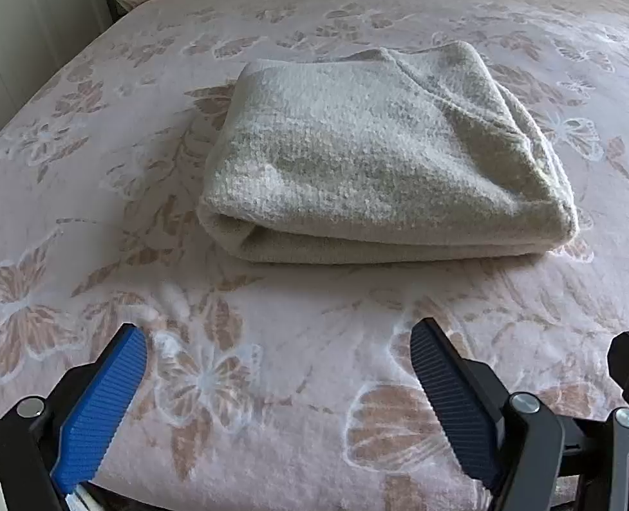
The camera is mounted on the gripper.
Operator: What depth does the camera see the bed at (33,159) at, in meters? Tell me briefly. Answer 'skip' if you can't see it.
Robot: About 0.379 metres.
Operator: In three-dimensional space, how far apart are the folded beige garment at (381,159) and point (185,62), in meters? Tell me briefly. Answer 'skip' if you can't see it.
Robot: About 0.416 metres.
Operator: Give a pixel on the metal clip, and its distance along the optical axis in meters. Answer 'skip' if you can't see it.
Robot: skip
